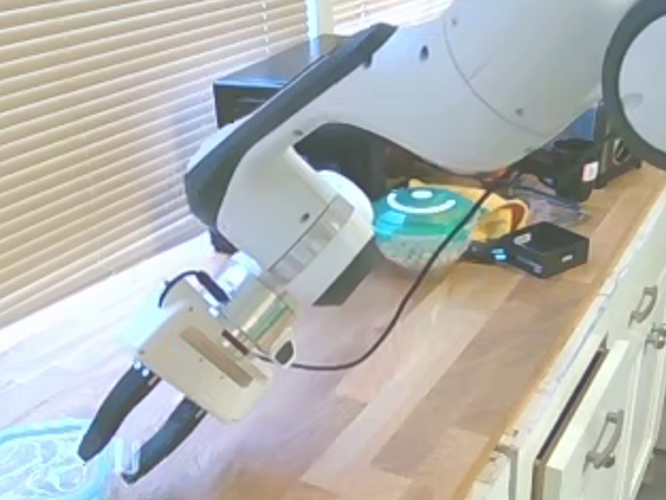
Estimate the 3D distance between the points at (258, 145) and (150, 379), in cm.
24.2
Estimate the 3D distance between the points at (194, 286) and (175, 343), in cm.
5.3
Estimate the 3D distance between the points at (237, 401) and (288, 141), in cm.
31.6
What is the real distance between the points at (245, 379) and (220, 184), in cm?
24.5
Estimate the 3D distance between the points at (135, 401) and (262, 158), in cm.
25.4
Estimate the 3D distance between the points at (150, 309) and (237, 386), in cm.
15.2
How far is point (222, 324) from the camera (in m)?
0.78
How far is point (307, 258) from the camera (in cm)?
69.7
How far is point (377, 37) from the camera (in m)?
0.57
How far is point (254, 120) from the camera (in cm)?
64.8
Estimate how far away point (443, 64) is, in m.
0.53
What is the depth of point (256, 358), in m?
0.83
